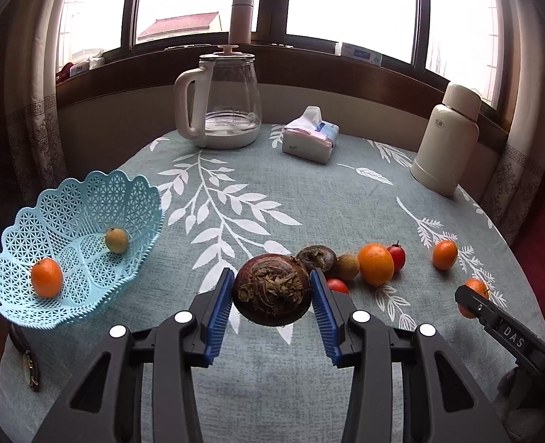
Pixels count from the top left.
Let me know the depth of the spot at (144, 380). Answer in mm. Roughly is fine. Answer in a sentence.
It's about 117 mm away.
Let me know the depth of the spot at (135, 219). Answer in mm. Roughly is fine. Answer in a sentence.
It's about 223 mm away.
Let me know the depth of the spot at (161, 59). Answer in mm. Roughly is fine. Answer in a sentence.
It's about 482 mm away.
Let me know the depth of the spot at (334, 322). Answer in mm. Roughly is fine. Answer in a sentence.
It's about 77 mm away.
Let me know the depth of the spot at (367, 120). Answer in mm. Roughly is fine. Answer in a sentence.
It's about 597 mm away.
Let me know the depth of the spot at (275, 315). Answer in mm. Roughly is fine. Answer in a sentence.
It's about 100 mm away.
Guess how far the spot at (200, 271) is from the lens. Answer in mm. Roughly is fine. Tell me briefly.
Looks like 209 mm.
